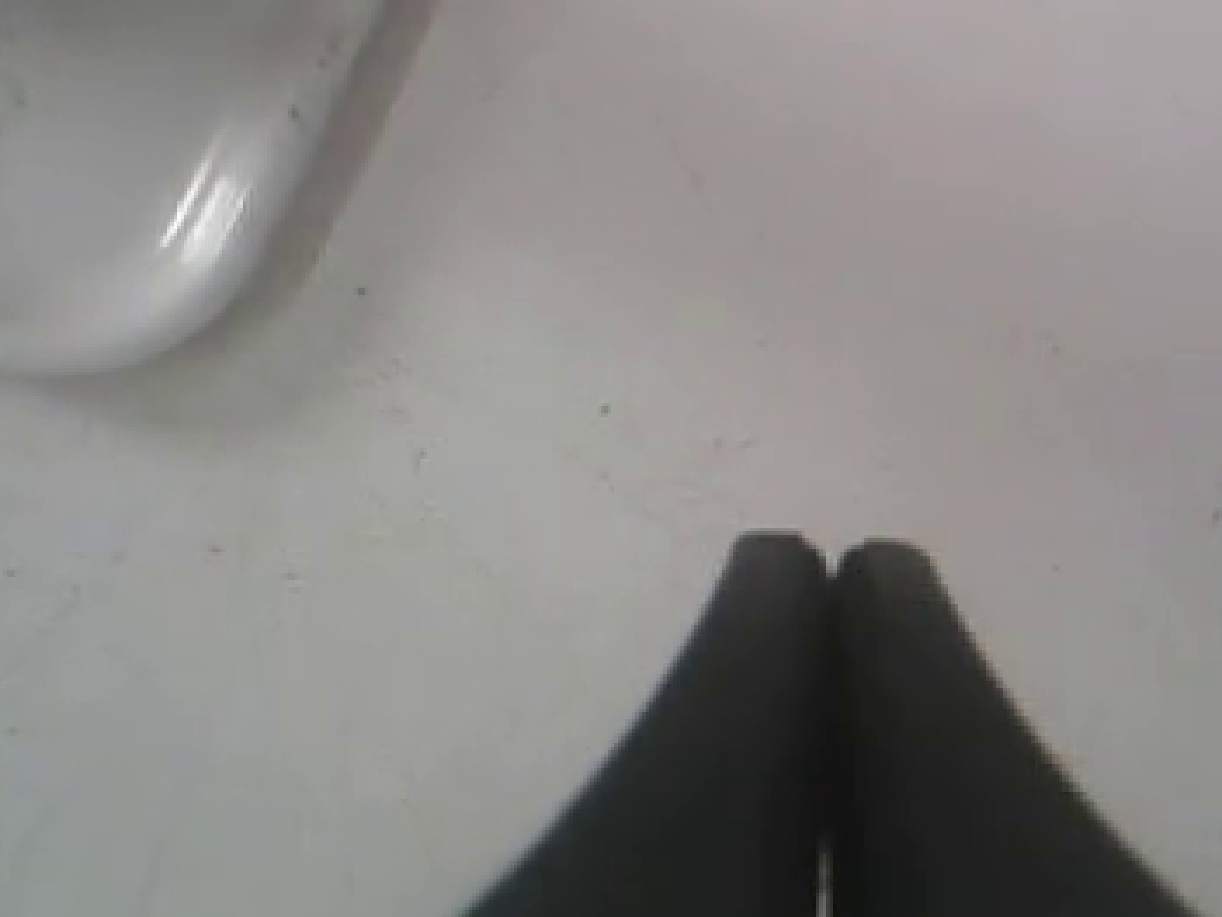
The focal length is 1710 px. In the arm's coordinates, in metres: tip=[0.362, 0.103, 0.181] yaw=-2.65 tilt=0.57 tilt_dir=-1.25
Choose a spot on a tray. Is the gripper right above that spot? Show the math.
Tray: at (248, 178)
Spot straight below the gripper: (691, 616)
Offset right in the image ≈ -0.078 m
Offset up in the image ≈ 0.071 m
Image right, in the arm's axes = (cos(yaw), sin(yaw)) = (cos(-2.65), sin(-2.65)) = (-0.882, -0.472)
Image up, in the arm's axes = (-sin(yaw), cos(yaw)) = (0.472, -0.882)
Move = offset right · image right + offset up · image up = -0.078 · (-0.882, -0.472) + 0.071 · (0.472, -0.882) = (0.102, -0.026) m
Goal = tip + move = (0.362, 0.103) + (0.102, -0.026) = (0.464, 0.077) m
Distance to move = √(0.102² + (-0.026)²) = 0.105 m
Lined up (within 0.02 m)? 0.105 ≥ 0.02, so no
